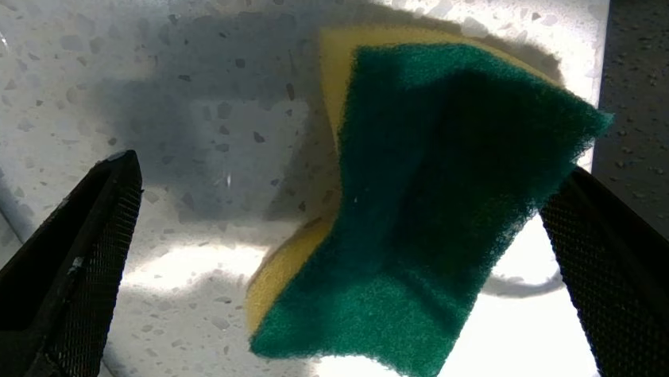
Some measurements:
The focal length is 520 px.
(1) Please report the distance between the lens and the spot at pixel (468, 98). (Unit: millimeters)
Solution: 113
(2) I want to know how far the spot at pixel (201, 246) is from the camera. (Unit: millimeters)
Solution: 152
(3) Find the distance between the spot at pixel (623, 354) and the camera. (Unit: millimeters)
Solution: 90
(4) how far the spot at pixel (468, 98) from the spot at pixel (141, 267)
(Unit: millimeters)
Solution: 107
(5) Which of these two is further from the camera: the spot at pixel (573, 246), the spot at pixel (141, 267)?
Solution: spot at pixel (141, 267)
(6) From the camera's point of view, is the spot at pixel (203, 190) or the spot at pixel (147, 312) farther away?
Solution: spot at pixel (147, 312)
